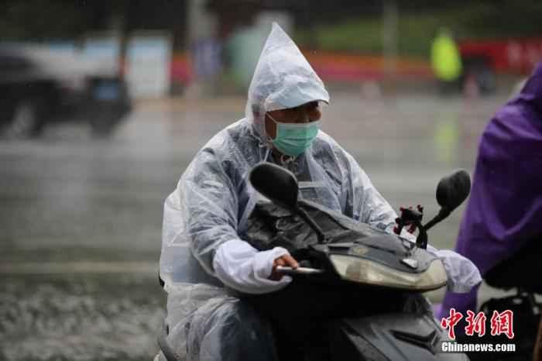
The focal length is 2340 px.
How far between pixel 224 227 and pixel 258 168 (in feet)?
2.24

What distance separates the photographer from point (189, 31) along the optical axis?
7444 centimetres

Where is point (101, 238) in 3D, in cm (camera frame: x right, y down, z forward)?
(-136, 46, 1872)

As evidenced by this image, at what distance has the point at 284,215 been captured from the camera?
6730 millimetres

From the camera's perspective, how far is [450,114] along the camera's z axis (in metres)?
52.2

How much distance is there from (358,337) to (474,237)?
12.5ft

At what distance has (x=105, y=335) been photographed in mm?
12641

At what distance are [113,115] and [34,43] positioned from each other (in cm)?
959

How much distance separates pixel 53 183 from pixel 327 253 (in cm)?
2082

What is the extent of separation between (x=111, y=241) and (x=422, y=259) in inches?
483

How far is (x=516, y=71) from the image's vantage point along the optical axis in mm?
73500

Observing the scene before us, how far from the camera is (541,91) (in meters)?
9.53

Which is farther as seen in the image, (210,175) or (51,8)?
(51,8)

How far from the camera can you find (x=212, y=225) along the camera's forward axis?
270 inches

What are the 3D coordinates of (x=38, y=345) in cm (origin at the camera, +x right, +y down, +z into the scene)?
(-122, 86, 1223)

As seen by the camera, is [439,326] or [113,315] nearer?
[439,326]

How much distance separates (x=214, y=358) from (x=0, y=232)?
12.8 meters

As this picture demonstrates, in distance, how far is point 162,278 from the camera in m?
7.37

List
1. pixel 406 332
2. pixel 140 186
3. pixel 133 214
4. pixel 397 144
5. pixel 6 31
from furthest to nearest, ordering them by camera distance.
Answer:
pixel 6 31, pixel 397 144, pixel 140 186, pixel 133 214, pixel 406 332

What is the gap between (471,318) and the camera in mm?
8750

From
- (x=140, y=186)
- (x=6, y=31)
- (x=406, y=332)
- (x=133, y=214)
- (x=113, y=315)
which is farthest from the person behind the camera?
(x=6, y=31)

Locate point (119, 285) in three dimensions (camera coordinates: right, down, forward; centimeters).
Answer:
(-99, 68, 1522)

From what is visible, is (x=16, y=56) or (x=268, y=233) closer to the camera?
(x=268, y=233)
